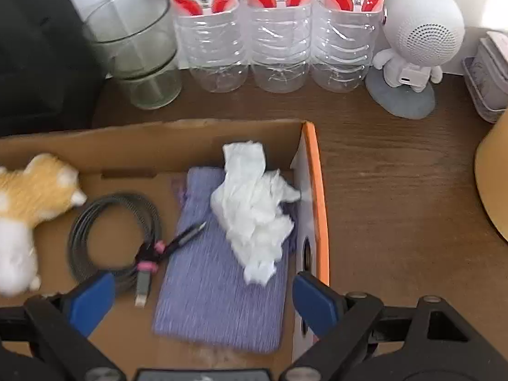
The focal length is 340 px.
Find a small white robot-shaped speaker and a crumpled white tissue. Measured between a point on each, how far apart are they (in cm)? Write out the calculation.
Small white robot-shaped speaker: pixel (414, 34), depth ≈ 22.3 cm
Crumpled white tissue: pixel (253, 204), depth ≈ 24.0 cm
Offset across the image ≈ 20.0 cm
Depth offset = 24.0 - 22.3 = 1.7 cm
Straight-line distance = sqrt(offset across the image^2 + depth offset^2) = sqrt(20.0^2 + 1.7^2) = 20.1 cm
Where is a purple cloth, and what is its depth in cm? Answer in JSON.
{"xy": [216, 278], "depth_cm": 25.4}
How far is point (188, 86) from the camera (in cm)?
36.3
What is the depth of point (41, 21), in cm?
25.1
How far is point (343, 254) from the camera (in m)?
0.254
